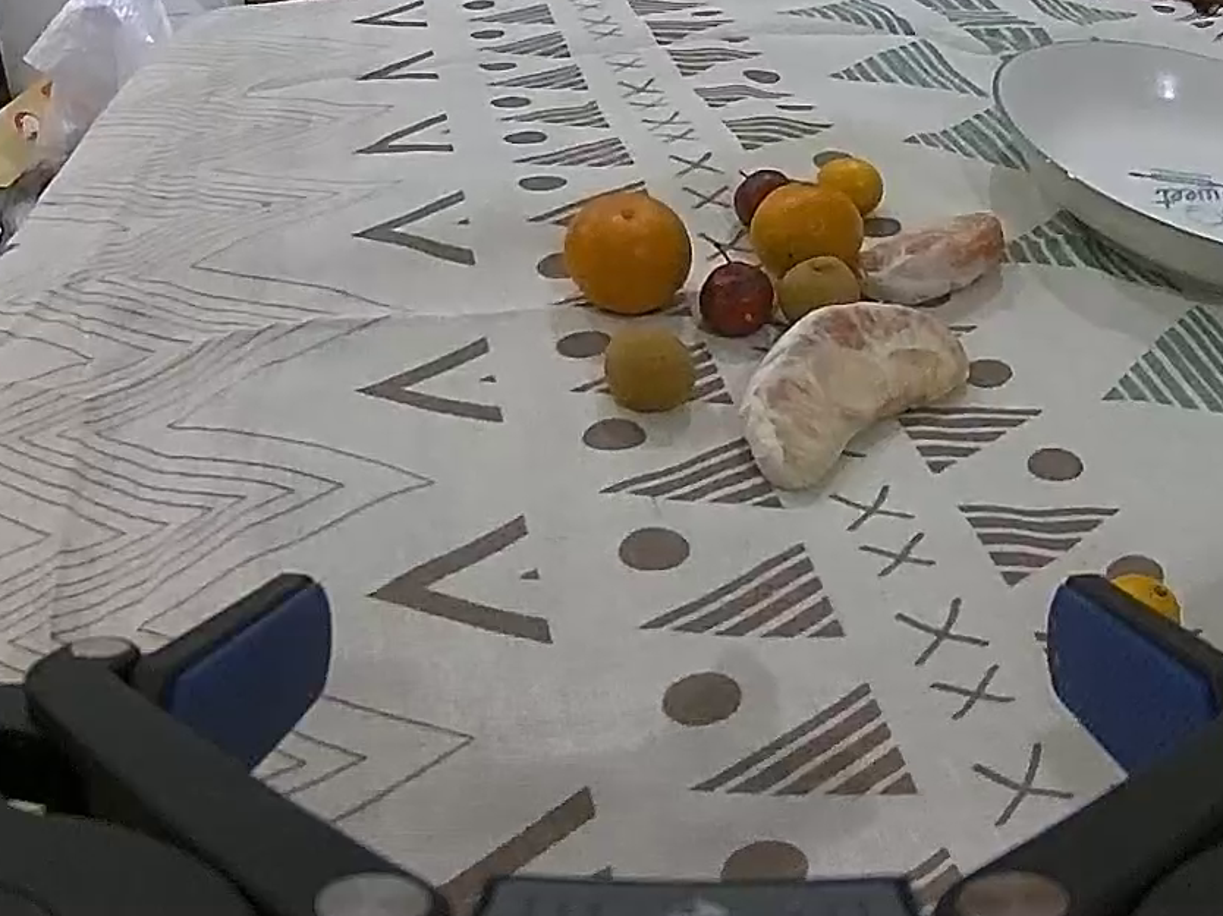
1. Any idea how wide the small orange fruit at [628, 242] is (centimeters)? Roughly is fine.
Around 4 cm, I'd say.
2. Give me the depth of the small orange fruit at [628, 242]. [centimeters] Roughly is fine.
The camera is 36 cm from the small orange fruit at [628, 242].
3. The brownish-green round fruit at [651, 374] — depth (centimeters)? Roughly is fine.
Around 33 cm.
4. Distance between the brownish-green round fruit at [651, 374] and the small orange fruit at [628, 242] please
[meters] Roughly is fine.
Roughly 0.05 m in a straight line.
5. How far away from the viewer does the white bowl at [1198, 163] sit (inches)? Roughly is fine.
Roughly 19 in.
